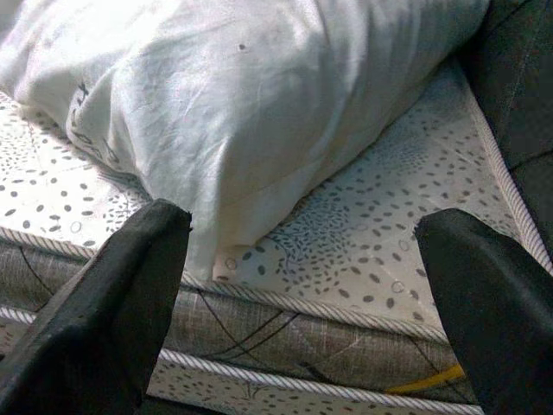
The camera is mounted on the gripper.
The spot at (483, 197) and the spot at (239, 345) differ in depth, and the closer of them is the spot at (239, 345).
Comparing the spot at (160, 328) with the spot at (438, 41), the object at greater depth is the spot at (438, 41).
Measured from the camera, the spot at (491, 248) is 7.4 centimetres away.
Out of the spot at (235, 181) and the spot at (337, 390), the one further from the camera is the spot at (337, 390).
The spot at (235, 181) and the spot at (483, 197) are 25.8 centimetres apart.
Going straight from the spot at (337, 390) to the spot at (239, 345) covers 7.7 centimetres.
